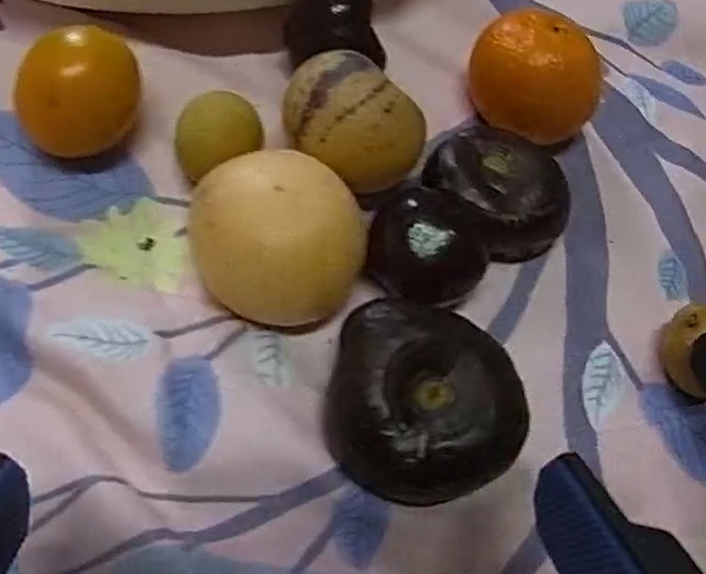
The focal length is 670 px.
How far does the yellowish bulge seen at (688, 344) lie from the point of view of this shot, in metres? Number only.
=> 0.168
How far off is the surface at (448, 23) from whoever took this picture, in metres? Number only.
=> 0.249
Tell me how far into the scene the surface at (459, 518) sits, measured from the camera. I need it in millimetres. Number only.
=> 149
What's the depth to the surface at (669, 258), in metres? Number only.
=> 0.207
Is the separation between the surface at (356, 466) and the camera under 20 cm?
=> Yes.
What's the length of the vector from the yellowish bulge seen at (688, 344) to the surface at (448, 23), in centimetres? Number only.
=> 15.5
